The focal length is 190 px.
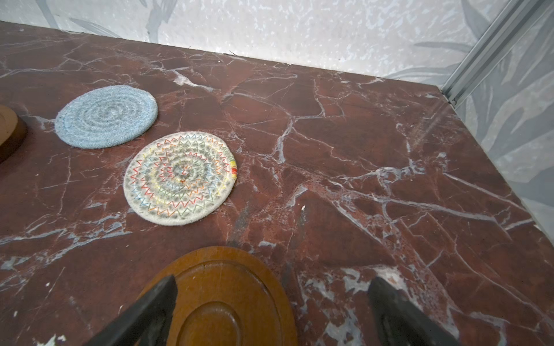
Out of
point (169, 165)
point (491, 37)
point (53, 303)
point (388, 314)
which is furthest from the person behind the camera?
point (491, 37)

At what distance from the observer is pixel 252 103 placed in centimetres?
28.1

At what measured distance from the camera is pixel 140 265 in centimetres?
14.8

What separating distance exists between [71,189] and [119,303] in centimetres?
11.4

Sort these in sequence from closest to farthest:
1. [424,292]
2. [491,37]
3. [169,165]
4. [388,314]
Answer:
[388,314]
[424,292]
[169,165]
[491,37]

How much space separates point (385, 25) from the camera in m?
0.341

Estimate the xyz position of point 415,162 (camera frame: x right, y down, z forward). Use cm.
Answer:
(18.0, -1.4, 24.0)

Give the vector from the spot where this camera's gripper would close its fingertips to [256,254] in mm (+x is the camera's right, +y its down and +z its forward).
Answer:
(-10, 12, 66)

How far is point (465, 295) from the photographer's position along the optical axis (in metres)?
0.157

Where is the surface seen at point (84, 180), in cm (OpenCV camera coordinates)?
(-17.6, 0.6, 18.6)

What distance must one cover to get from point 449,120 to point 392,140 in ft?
0.400

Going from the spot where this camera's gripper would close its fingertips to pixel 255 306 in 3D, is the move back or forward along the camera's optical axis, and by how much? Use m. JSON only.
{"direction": "forward", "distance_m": 0.038}

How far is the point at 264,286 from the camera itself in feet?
0.454

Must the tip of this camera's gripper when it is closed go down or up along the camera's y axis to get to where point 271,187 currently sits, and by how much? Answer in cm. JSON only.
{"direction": "up", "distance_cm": 3.7}

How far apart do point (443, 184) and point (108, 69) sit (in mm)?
482

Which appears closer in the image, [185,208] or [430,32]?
[185,208]

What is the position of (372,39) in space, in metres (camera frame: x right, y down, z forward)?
(0.190, -0.231, 0.358)

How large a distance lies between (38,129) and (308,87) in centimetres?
34.9

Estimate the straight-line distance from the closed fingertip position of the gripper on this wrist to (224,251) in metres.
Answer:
0.064

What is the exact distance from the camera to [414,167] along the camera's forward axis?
23.5cm

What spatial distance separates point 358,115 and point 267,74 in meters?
0.161

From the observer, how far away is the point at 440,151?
25.6cm

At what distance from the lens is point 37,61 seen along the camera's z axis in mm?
297

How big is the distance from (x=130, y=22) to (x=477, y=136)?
0.676 metres

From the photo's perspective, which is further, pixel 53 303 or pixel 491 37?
pixel 491 37

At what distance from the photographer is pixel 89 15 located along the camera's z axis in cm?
37.8

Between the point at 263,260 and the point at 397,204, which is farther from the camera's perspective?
the point at 397,204
